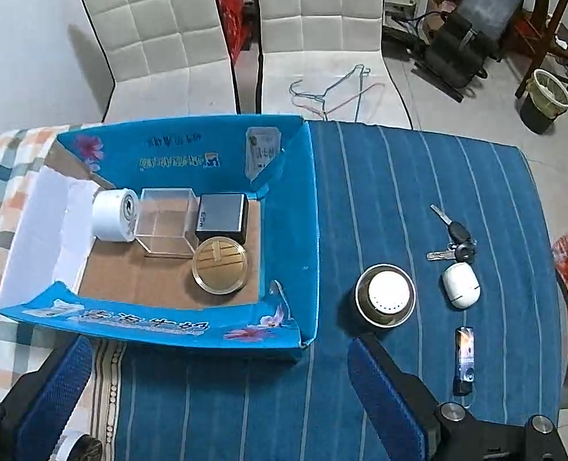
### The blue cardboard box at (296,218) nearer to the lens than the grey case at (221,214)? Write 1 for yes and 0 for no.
1

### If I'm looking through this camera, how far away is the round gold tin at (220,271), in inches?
Depth: 14.6 inches.

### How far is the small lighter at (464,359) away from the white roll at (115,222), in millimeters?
443 millimeters

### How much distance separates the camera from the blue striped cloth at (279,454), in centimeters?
Depth: 32.4 centimeters.

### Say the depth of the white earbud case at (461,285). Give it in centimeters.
38.8 centimeters.

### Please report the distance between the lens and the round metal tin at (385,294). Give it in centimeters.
I'd say 35.5 centimeters.

